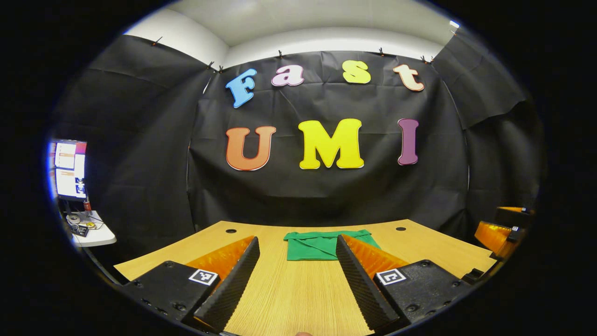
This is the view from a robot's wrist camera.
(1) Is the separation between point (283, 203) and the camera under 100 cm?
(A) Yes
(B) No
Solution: A
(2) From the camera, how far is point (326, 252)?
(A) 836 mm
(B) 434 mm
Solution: B
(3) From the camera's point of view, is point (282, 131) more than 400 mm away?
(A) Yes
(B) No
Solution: A
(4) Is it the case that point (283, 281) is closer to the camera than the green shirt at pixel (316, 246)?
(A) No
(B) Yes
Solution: B
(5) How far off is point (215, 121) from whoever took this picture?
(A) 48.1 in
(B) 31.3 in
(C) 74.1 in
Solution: B
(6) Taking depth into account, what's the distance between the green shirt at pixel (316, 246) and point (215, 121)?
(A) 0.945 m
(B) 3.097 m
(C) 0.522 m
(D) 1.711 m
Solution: A
